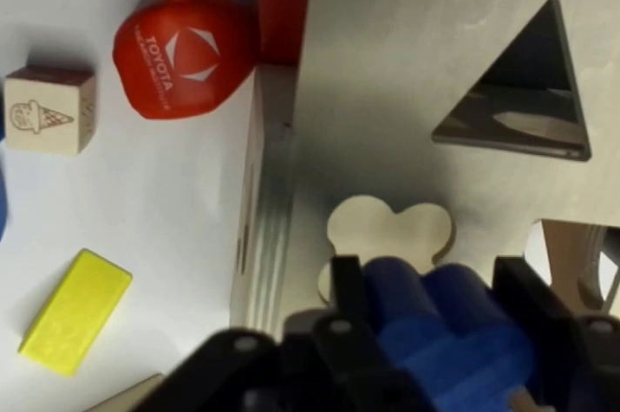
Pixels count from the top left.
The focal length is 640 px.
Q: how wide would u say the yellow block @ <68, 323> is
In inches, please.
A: 1.2
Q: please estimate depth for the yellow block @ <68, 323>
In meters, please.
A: 0.314
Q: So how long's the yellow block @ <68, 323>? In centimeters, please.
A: 5.9
